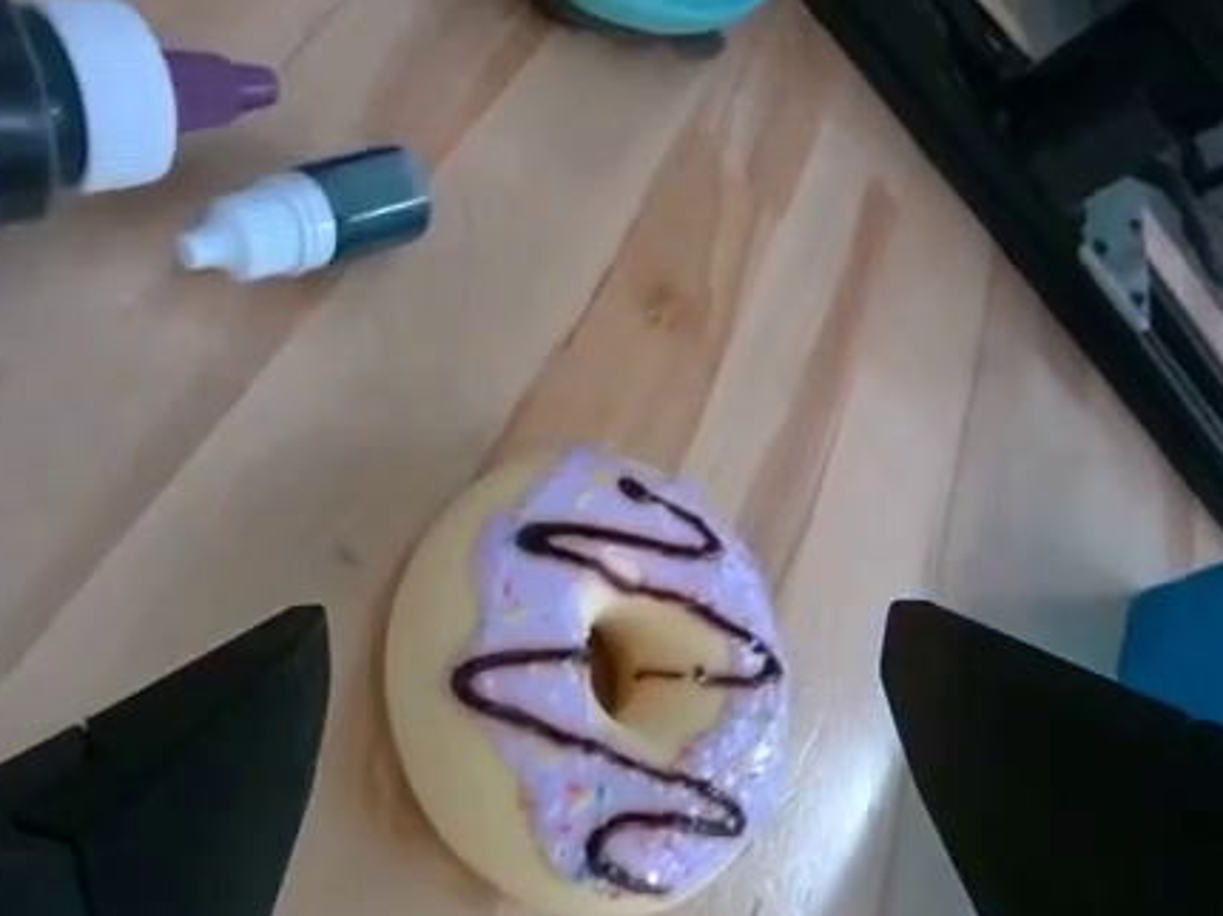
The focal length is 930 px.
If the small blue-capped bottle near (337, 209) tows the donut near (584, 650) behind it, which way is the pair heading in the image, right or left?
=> left
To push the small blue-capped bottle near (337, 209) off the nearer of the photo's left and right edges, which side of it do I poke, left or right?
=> right
